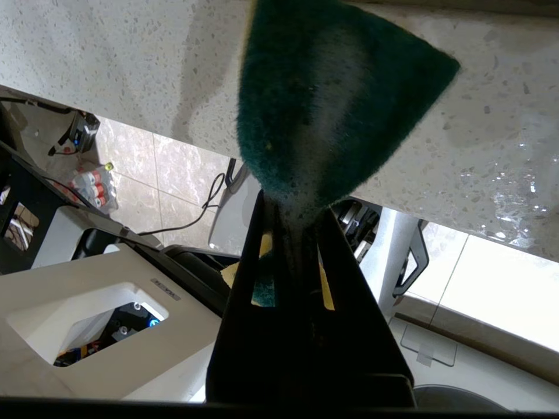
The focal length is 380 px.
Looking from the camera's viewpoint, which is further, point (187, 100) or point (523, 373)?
point (523, 373)

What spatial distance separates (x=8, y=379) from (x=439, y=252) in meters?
1.136

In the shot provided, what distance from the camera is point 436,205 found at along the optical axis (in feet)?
0.663

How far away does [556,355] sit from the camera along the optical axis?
3.666ft

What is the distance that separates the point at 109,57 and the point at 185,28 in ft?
0.266

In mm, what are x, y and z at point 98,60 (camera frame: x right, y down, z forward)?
(-141, -116, 280)

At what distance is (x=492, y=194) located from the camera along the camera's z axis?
0.186 meters

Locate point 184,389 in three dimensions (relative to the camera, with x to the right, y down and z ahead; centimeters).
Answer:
(-9.2, 17.5, 35.5)

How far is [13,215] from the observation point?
1.586 feet

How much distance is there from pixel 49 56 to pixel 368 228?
83.3 cm

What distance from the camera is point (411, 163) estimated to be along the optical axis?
0.199 metres

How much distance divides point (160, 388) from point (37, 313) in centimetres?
11.6

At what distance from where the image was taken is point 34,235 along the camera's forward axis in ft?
1.542

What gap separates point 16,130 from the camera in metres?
1.906

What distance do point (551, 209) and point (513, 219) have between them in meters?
0.016

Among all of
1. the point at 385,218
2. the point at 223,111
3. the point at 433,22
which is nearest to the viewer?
the point at 433,22

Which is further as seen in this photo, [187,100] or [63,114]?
[63,114]

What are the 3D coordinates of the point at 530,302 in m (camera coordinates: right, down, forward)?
(0.704, 0.263, 1.088)

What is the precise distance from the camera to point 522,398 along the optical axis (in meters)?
1.088

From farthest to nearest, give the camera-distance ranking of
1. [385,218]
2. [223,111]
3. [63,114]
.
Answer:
[63,114] → [385,218] → [223,111]

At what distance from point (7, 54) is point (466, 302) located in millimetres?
1261

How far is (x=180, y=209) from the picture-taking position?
5.282 ft

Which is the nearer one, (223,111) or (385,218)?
(223,111)
